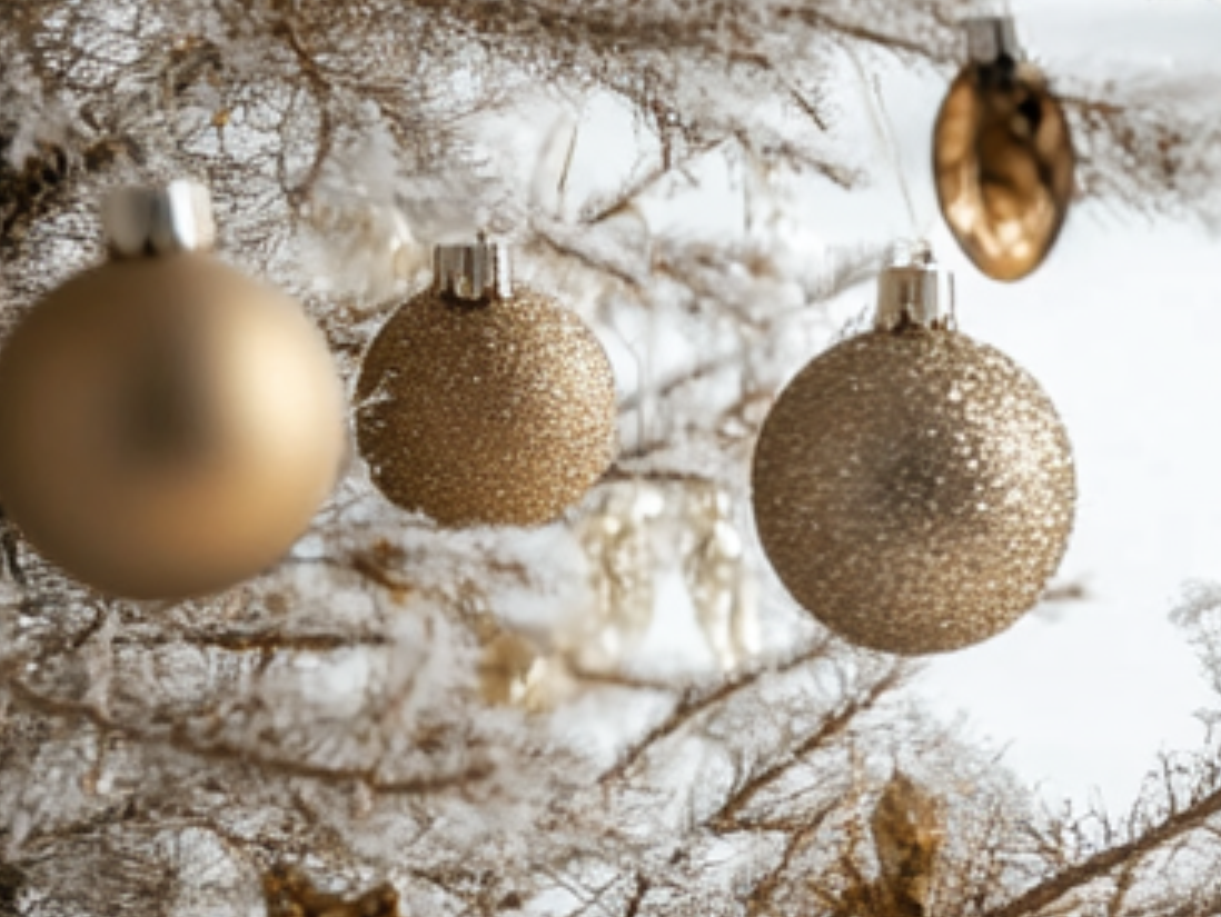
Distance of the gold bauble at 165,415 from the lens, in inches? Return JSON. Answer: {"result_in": 40.3}
